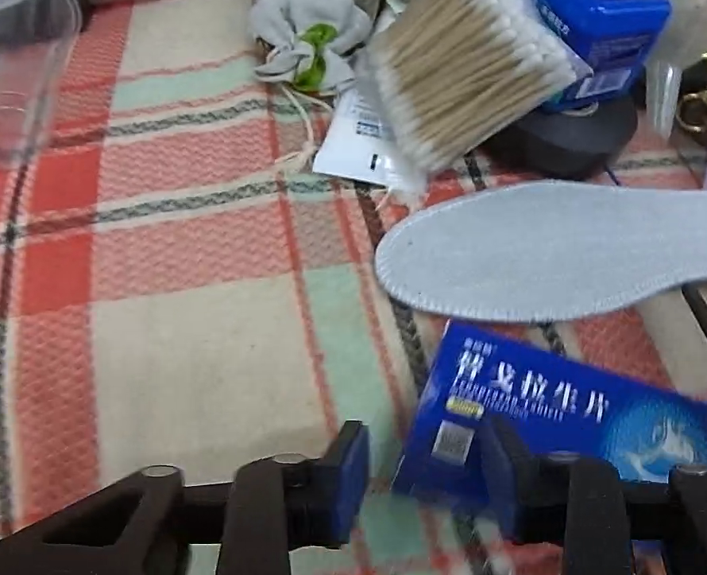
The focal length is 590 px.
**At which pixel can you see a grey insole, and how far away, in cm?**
(625, 250), 21 cm

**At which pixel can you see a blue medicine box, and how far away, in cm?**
(562, 421), 16 cm

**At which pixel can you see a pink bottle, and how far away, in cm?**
No pink bottle in this image.

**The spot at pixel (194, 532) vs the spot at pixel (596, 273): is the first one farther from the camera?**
No.

